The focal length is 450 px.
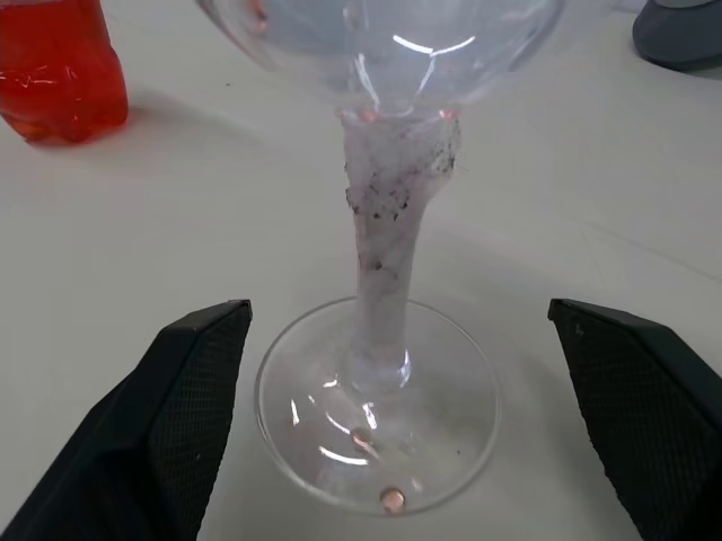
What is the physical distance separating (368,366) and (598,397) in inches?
2.33

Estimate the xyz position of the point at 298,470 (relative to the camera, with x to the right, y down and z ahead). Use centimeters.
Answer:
(-1.5, 5.0, 11.1)

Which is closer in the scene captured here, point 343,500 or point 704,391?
point 704,391

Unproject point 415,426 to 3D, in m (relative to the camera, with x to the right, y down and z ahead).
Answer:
(0.016, 0.042, 0.120)

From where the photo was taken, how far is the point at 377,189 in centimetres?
7.9

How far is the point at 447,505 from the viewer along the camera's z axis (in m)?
0.104

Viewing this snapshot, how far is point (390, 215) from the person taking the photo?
8.2 centimetres

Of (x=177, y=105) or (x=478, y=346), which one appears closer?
(x=478, y=346)

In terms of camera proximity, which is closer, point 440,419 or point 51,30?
point 440,419

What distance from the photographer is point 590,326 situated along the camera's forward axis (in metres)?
0.086

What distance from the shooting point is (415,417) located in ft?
0.399

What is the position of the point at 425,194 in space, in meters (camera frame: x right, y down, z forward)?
(0.012, -0.014, 0.081)

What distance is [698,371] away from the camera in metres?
0.065

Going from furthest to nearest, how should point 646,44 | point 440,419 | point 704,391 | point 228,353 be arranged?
point 646,44
point 440,419
point 228,353
point 704,391

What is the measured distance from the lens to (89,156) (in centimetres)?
24.2

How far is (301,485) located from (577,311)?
0.075 meters

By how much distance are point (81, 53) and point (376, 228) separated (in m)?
0.236

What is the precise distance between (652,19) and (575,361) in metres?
0.351

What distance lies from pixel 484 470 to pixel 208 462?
69 mm

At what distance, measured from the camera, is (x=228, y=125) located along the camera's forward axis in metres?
0.259

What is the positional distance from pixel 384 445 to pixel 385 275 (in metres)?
0.052

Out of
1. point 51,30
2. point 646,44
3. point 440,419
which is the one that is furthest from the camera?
point 646,44

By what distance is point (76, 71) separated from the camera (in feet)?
0.765
